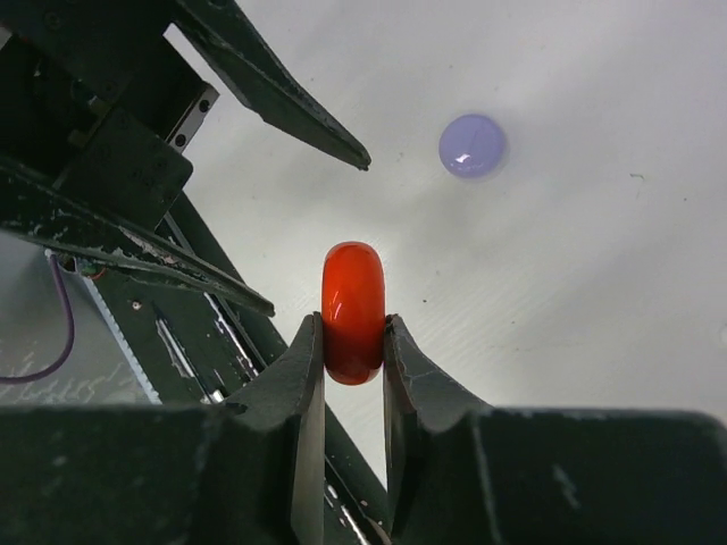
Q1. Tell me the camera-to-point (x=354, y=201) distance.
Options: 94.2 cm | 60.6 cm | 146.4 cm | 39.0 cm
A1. 39.0 cm

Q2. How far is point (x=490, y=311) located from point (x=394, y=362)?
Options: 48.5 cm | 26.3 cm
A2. 26.3 cm

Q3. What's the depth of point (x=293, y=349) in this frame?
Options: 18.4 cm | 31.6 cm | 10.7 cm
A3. 10.7 cm

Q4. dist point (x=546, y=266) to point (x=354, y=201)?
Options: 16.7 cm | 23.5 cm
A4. 16.7 cm

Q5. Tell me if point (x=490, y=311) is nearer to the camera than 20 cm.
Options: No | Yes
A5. No

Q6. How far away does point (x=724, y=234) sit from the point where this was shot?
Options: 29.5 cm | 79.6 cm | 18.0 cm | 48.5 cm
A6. 29.5 cm

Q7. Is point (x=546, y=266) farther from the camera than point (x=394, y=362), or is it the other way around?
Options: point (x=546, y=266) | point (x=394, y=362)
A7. point (x=546, y=266)

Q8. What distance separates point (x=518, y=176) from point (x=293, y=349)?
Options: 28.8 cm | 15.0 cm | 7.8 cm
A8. 28.8 cm

